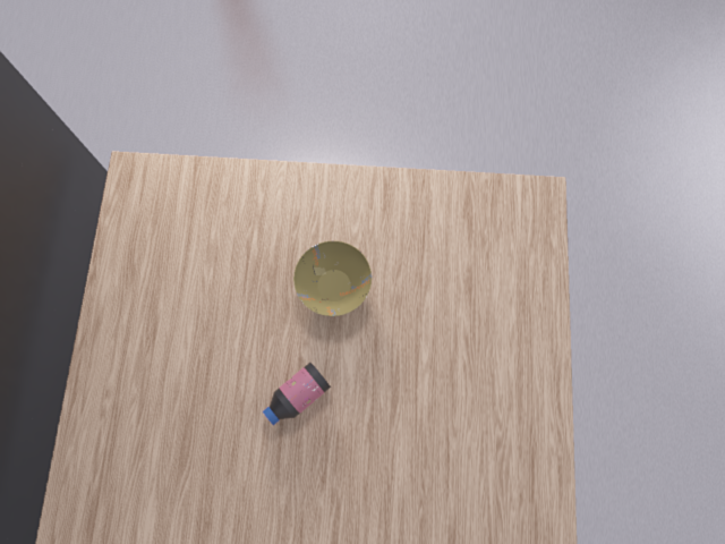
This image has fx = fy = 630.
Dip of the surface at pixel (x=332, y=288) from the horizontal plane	0 degrees
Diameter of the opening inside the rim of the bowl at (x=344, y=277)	13.4 centimeters
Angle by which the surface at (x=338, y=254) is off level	53 degrees
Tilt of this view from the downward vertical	16 degrees
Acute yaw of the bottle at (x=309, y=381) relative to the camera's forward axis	50 degrees
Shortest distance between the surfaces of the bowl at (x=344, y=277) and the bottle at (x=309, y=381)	8.2 centimeters
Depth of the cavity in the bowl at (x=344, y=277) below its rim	5.2 centimeters
